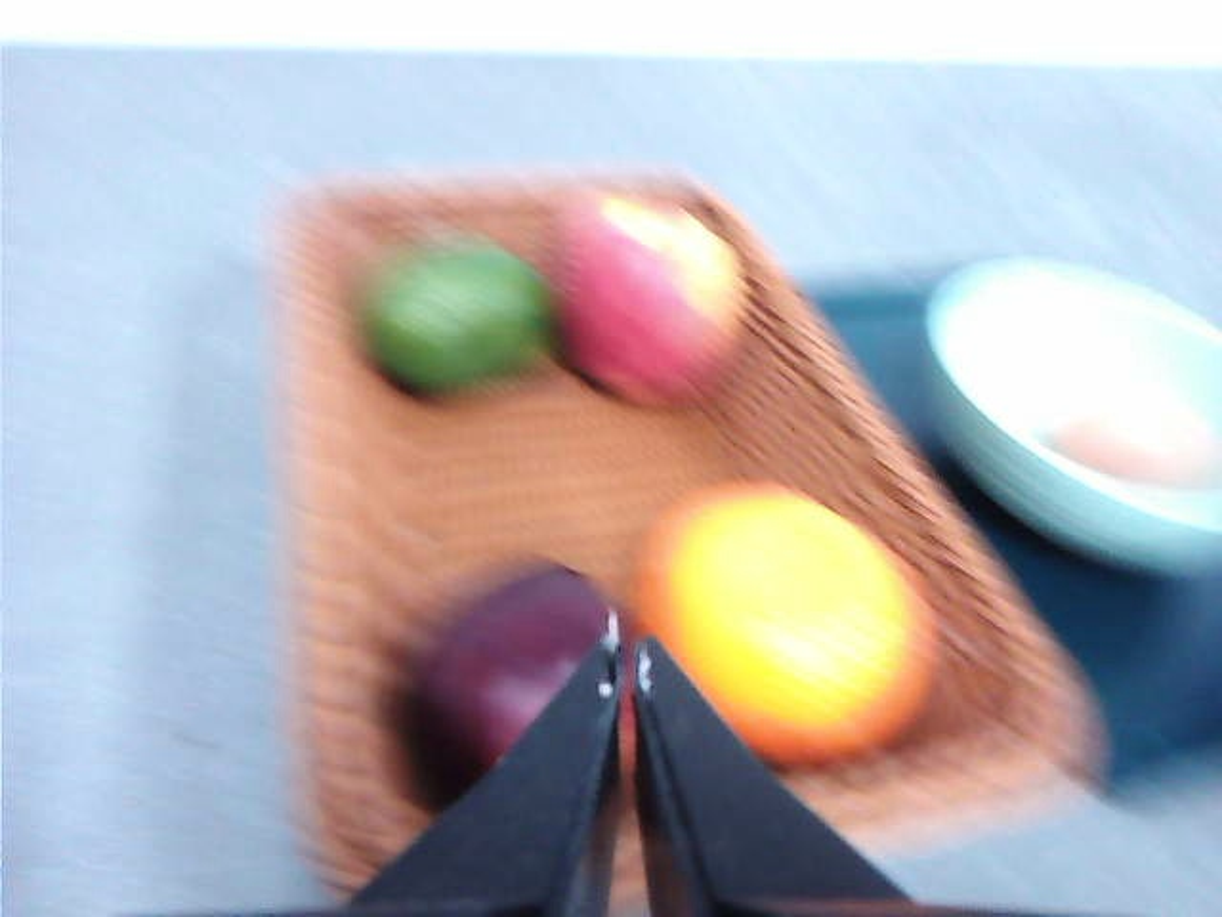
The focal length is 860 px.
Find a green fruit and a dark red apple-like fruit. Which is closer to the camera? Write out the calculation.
Green fruit: at (455, 310), depth ≈ 32.7 cm
Dark red apple-like fruit: at (510, 648), depth ≈ 21.3 cm
Depths: 21.3 < 32.7
Closer: dark red apple-like fruit
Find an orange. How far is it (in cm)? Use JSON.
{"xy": [787, 612], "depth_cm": 23.3}
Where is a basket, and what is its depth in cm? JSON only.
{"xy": [417, 495], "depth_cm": 32.0}
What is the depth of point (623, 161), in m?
0.554
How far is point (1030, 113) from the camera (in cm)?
68.9
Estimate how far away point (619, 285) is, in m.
0.330
